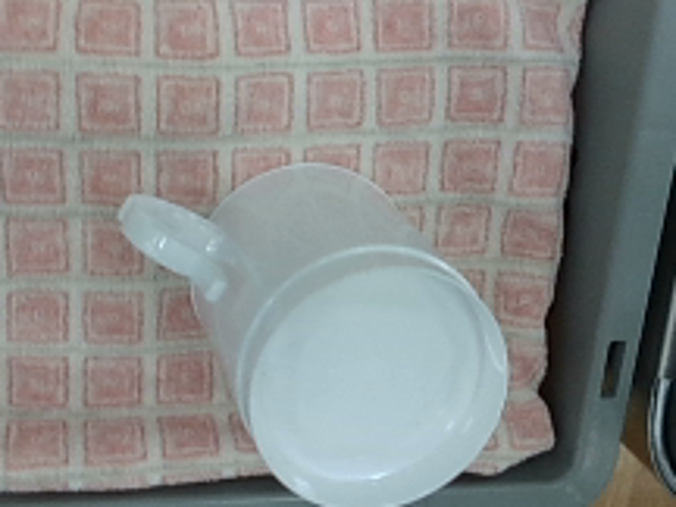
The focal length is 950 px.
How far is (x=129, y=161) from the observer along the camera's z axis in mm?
278

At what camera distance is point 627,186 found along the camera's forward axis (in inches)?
11.52

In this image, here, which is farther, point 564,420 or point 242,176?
point 564,420

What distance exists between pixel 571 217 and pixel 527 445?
7.6 cm

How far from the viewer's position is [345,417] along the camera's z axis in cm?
23.4

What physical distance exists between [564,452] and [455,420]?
0.10 meters

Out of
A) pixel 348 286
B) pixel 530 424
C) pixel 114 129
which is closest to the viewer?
pixel 348 286

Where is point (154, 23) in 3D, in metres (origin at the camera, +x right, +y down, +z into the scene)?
(-0.052, -0.066, 0.270)

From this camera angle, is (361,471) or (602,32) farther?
(602,32)

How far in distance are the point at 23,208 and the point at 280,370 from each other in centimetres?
10.5

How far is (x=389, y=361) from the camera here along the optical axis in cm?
23.4

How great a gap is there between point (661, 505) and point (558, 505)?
0.20 m

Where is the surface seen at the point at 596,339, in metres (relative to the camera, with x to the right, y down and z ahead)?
(0.082, 0.027, 0.310)

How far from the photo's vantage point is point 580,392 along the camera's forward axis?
31.8cm

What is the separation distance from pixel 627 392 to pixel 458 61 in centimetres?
12.2

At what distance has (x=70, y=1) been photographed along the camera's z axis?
267 millimetres

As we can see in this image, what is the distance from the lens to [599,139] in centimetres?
30.1

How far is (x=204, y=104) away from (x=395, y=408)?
0.10 meters

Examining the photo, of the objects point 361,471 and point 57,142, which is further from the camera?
point 57,142

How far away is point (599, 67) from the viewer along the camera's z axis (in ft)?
0.98

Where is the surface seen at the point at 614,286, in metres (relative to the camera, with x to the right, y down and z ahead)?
(0.086, 0.010, 0.303)

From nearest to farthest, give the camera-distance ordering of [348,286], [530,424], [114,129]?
[348,286], [114,129], [530,424]

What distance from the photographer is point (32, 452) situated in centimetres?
28.0
